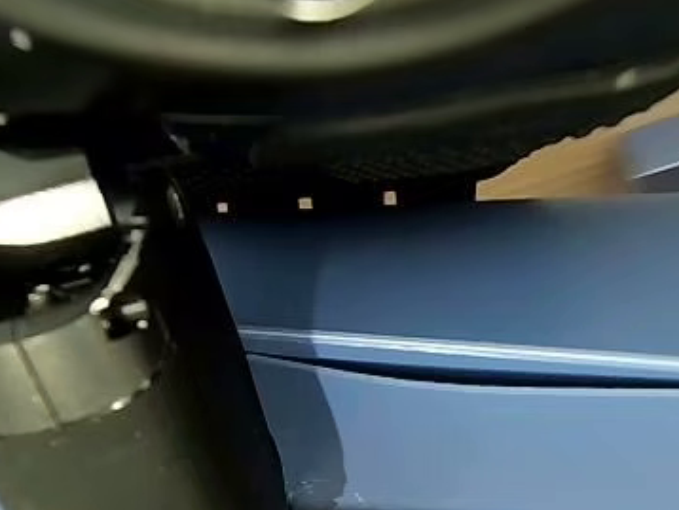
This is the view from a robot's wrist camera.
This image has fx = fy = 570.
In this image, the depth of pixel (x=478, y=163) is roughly 82 millimeters.
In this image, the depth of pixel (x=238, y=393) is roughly 67 millimeters.
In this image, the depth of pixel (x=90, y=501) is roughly 55 millimeters.
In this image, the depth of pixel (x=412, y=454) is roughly 90 millimeters.
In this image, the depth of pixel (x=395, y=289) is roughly 88 millimeters.
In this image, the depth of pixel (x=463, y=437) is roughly 88 millimeters.
